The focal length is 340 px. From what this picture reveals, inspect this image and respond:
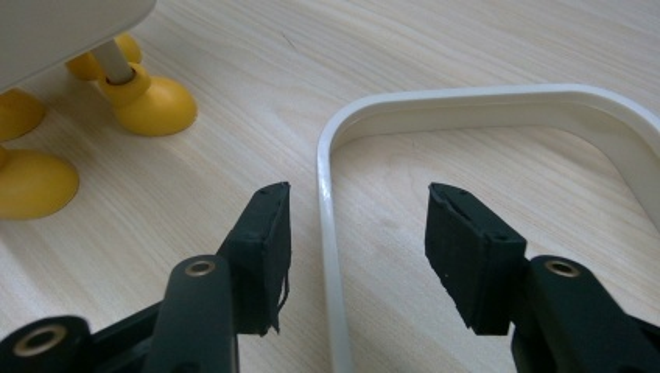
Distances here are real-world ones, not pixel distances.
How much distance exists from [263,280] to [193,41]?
22.4 centimetres

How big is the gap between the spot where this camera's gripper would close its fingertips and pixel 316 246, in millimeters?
56

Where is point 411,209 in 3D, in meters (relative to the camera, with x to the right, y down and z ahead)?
(0.043, 0.011, 0.173)

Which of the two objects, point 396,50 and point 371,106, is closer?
point 371,106

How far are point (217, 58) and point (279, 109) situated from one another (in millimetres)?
66

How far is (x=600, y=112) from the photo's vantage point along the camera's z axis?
0.18 meters

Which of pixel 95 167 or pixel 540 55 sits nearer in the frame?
pixel 95 167

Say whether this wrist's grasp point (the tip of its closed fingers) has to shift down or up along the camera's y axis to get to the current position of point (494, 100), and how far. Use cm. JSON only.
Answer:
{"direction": "up", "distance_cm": 5.4}

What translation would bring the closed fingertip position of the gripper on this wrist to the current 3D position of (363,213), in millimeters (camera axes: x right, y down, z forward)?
(9, 5, 59)

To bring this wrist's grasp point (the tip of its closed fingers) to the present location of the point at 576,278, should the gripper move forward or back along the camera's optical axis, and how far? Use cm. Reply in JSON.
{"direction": "back", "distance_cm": 5.0}

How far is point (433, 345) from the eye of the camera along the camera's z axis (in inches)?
5.51

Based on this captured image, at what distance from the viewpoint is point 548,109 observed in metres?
0.19

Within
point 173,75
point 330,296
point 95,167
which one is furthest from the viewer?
point 173,75

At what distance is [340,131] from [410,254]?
0.07 m

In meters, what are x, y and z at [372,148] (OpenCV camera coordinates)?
(0.025, -0.022, 0.192)

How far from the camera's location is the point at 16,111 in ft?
0.62

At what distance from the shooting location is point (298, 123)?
0.659 ft

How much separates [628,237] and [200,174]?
22.2 cm

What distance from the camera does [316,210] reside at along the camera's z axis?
172 millimetres

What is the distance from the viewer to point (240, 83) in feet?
0.72

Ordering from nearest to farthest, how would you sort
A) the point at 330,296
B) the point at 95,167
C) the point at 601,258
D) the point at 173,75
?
the point at 330,296, the point at 601,258, the point at 95,167, the point at 173,75

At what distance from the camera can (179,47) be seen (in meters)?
0.23

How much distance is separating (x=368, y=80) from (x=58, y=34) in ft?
0.53

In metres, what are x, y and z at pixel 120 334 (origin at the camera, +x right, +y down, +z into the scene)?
(-0.038, 0.027, 0.061)

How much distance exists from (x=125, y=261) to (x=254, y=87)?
0.12 meters

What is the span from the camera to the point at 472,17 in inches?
10.26

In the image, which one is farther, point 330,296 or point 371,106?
point 371,106
